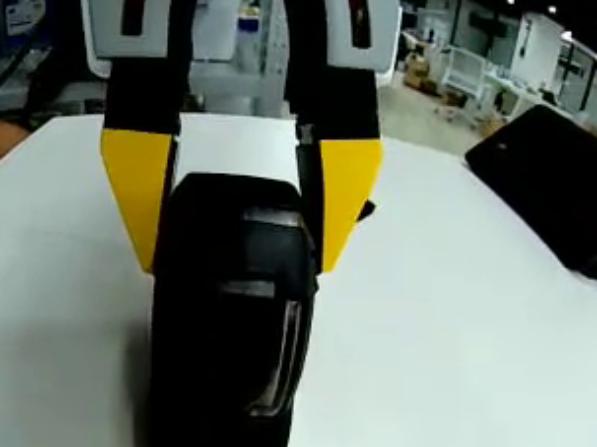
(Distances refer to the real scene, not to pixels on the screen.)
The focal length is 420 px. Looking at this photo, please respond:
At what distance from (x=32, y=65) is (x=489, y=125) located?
4366 millimetres

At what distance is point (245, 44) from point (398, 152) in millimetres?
1051

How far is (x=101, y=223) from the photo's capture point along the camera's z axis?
0.833 feet

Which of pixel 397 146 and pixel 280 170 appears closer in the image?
pixel 280 170

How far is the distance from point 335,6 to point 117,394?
0.167 meters

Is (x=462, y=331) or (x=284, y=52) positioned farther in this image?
(x=284, y=52)

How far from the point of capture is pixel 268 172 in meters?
0.364

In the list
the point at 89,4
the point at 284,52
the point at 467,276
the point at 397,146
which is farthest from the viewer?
the point at 284,52

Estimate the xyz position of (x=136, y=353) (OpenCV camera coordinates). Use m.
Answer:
(-0.072, 0.057, 0.169)

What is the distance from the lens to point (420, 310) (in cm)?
23.7

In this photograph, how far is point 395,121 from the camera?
3.493 metres

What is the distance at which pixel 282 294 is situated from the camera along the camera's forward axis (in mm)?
104

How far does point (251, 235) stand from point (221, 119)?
41.1 centimetres

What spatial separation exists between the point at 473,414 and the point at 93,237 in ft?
0.788

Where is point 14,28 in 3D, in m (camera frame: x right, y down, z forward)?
(-1.390, -1.172, 1.696)

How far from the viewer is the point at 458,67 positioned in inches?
172.68

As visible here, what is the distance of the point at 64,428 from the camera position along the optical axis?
0.128m

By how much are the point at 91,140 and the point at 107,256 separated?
8.42 inches

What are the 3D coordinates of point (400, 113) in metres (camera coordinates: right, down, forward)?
(0.978, -1.065, 3.778)

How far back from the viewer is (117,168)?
0.118 m

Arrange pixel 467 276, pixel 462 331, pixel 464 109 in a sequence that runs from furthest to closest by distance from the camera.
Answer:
pixel 464 109 → pixel 467 276 → pixel 462 331

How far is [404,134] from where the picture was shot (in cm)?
320.3

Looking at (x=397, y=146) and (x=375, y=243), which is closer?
(x=375, y=243)
